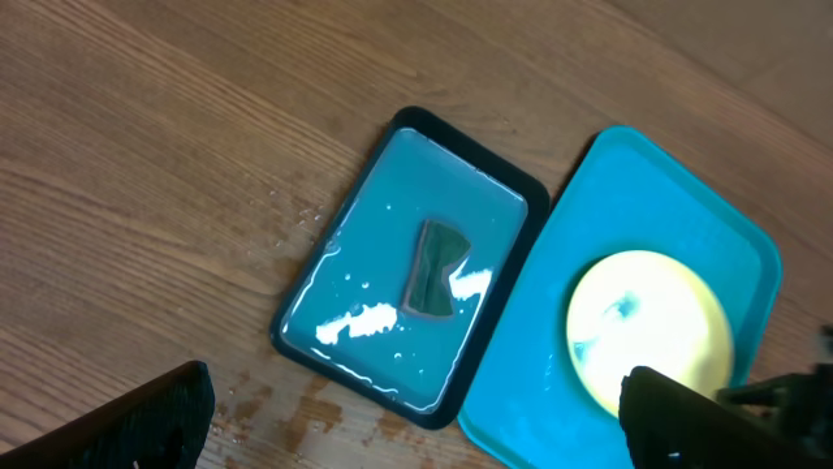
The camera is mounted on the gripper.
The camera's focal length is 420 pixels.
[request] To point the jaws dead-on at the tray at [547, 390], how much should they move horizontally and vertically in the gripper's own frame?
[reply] Shift it 0.136 m right and 0.269 m down.
